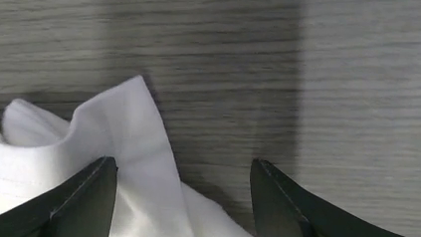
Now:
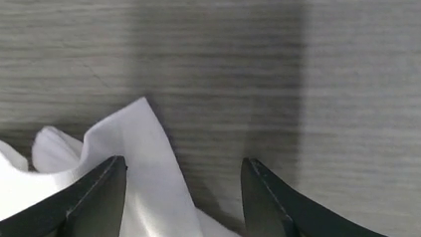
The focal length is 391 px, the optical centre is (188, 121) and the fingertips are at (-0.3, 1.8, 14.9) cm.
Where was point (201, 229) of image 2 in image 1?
[186, 209]
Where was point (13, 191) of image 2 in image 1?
out of view
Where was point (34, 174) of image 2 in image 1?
[8, 148]
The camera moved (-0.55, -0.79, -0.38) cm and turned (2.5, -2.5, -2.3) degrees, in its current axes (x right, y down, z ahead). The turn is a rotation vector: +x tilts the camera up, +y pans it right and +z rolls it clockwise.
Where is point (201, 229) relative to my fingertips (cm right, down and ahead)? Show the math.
Same point in image 1: (186, 209)
Lens distortion: small
With the camera's turn undone = (186, 209) rotated by (-2.5, 2.5, 2.3) degrees = (199, 227)
Parallax in x = 199 − 201 = -2 px, too small to triangulate
Estimated depth ≈ 15.7 cm
Right of the camera = (x − centre x) × depth / focal length = (201 − 188) × 15.7 / 391 = 0.5 cm
Down from the camera = (y − centre y) × depth / focal length = (229 − 121) × 15.7 / 391 = 4.3 cm
From the fingertips = (right, down, depth) − fingertips = (0.5, 4.3, 15.7) − (-0.3, 1.8, 14.9) = (0.8, 2.5, 0.8) cm
Would the fingertips close on that exact spot? no
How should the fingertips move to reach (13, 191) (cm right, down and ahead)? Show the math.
Same point in image 1: out of view, so can't triangulate
Estimated depth ≈ 15.9 cm
Right of the camera = (x − centre x) × depth / focal length = (13 − 188) × 15.9 / 391 = -7.1 cm
Down from the camera = (y − centre y) × depth / focal length = (191 − 121) × 15.9 / 391 = 2.8 cm
From the fingertips = (right, down, depth) − fingertips = (-7.1, 2.8, 15.9) − (-0.3, 1.8, 14.9) = (-6.8, 1.0, 1.0) cm
Would the fingertips close on that exact spot? no
